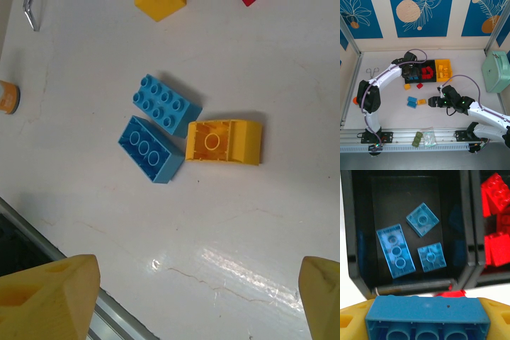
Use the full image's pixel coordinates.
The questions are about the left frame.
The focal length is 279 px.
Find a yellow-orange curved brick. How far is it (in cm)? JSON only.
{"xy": [224, 142], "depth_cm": 20.8}
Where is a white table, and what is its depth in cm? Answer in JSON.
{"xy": [310, 212], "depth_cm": 18.6}
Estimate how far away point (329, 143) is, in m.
0.182
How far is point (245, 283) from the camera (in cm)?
20.8
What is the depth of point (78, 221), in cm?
33.6
